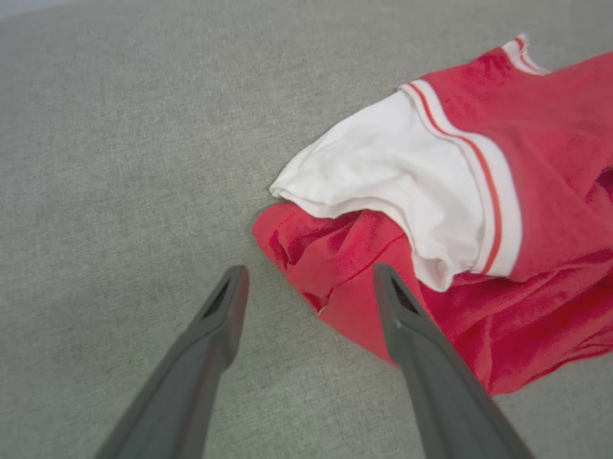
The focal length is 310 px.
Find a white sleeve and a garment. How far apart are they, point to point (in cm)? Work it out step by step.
White sleeve: pixel (393, 172), depth: about 15.7 cm
Garment: pixel (546, 192), depth: about 14.2 cm
Offset across the image: about 6.9 cm
Depth offset = 15.7 - 14.2 = 1.5 cm
Distance = sqrt(offset across the image^2 + depth offset^2) = sqrt(6.9^2 + 1.5^2) = 7.1 cm
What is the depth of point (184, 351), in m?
0.069
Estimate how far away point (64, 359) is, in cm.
16.3
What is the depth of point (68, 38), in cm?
23.1
